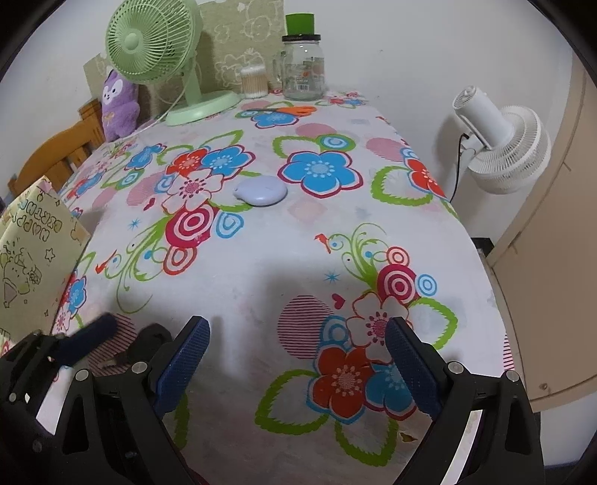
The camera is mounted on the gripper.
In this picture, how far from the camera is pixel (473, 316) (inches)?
4.6

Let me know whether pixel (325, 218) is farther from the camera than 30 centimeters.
No

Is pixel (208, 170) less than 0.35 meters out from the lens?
Yes

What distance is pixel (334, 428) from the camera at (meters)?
0.090

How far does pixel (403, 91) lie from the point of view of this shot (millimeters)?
439

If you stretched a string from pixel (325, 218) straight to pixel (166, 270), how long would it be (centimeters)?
12.7

